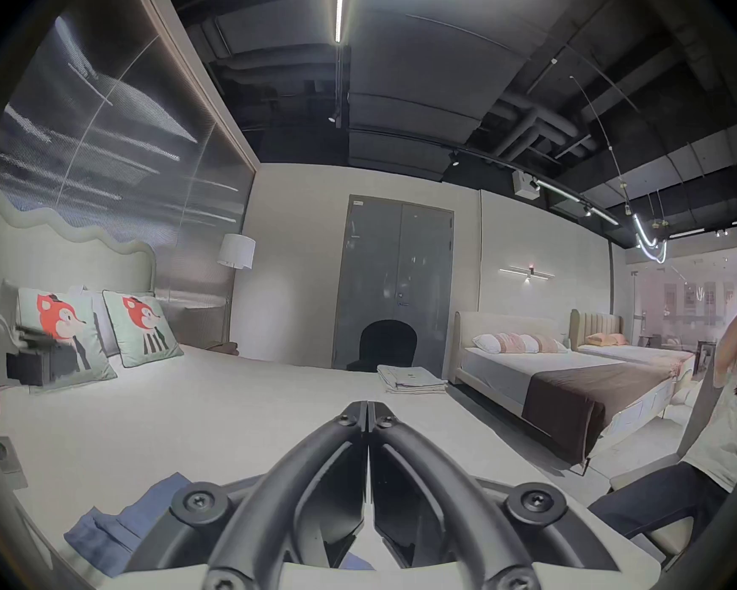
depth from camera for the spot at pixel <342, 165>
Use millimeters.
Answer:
Around 3012 mm.
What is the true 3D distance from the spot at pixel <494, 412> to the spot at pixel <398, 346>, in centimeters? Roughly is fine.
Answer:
About 117 cm.
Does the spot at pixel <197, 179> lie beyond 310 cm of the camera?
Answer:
no
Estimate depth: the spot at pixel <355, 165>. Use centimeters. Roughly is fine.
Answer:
300 cm, roughly.
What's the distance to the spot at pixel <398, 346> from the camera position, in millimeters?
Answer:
Around 1982 mm.
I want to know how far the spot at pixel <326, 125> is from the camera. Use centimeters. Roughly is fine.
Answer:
It's about 303 cm away.
